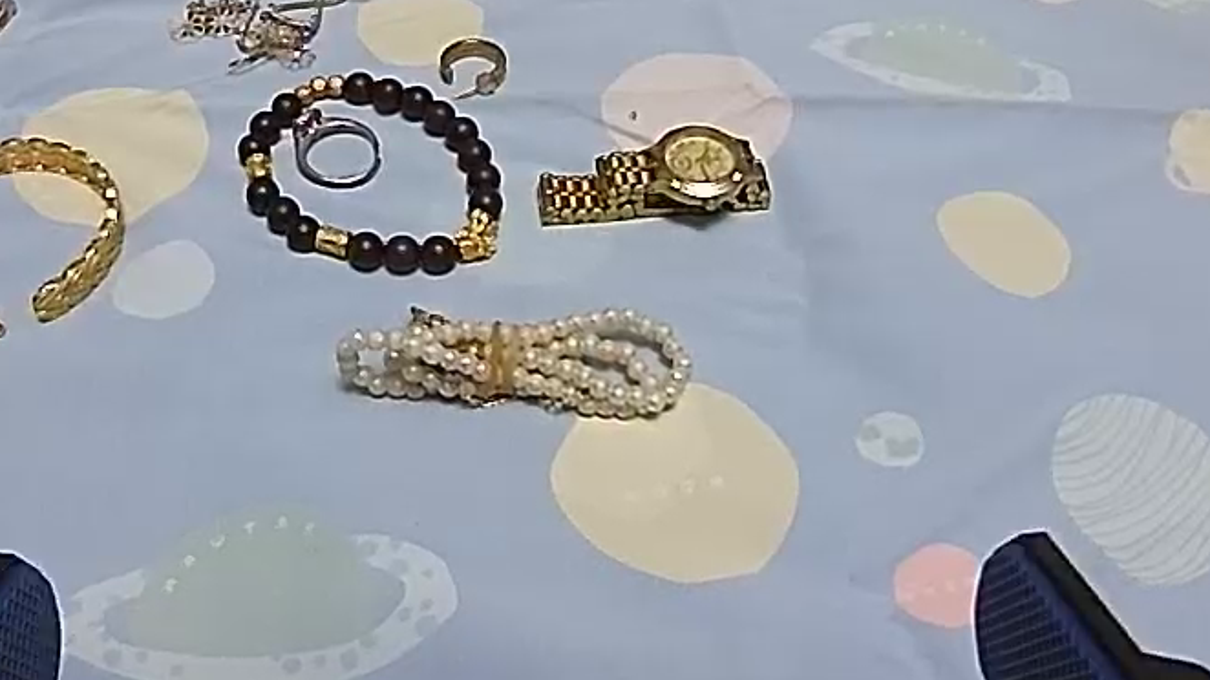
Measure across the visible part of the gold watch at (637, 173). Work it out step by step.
Actual size ≈ 5.2 cm
Edge pixels: (540, 179), (763, 167)
Size in the image = sqrt((763 - 540)^2 + (179 - 167)^2) = 223 px
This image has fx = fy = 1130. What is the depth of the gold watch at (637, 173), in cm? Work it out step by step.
Depth = focal length * actual size / size in the image = 1130 * 5.2 / 223 = 26.3 cm
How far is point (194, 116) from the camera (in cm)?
28.3
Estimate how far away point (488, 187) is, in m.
0.260
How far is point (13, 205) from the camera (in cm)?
26.2
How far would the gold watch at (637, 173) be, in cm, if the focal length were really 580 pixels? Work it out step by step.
Depth = focal length * actual size / size in the image = 580 * 5.2 / 223 = 13.5 cm
